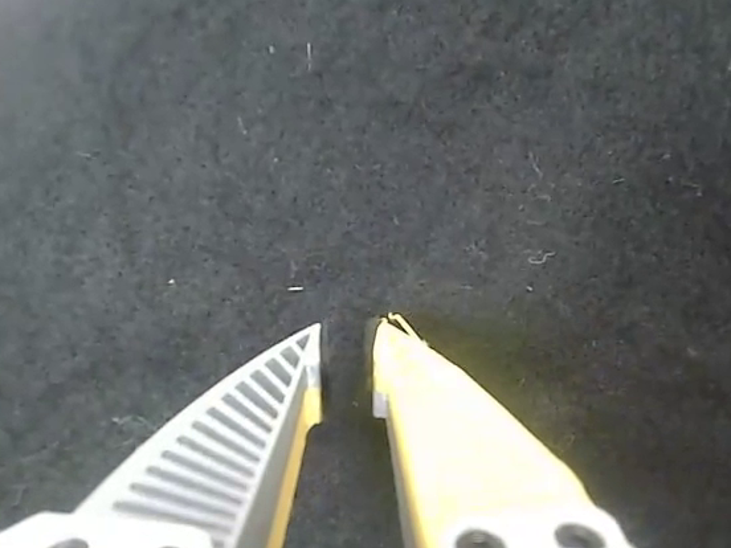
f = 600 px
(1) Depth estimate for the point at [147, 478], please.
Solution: About 8.7 cm.
